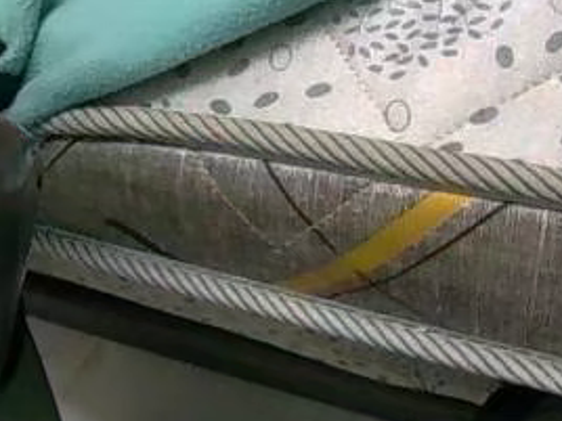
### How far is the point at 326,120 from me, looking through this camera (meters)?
0.206 m.

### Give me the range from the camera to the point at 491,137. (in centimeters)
18.8 cm.

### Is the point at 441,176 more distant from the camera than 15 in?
No.

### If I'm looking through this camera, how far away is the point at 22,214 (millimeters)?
94 mm.

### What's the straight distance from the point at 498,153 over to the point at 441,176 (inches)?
0.6 in.

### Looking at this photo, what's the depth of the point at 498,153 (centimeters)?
18.4 cm.

